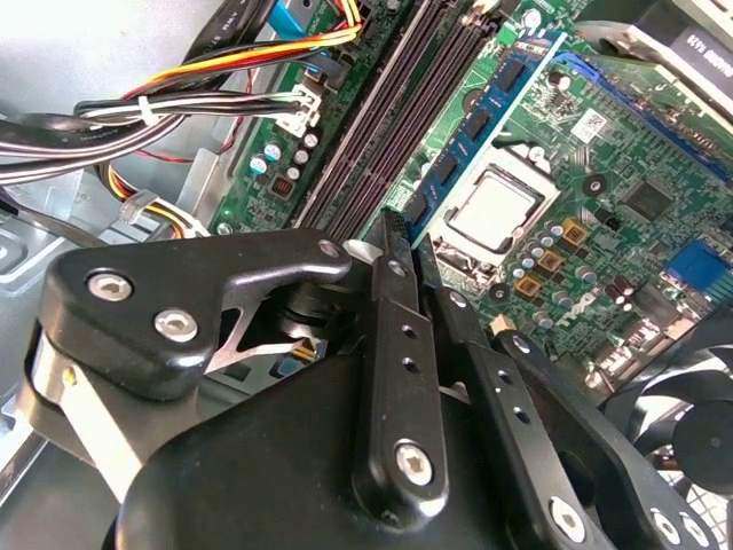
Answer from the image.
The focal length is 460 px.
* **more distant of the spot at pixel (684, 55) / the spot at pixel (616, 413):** the spot at pixel (616, 413)
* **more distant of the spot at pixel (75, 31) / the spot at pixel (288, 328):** the spot at pixel (75, 31)
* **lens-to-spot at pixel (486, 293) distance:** 25.6 centimeters
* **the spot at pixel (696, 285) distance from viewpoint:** 23.3 centimeters
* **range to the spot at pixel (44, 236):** 23.7 centimeters
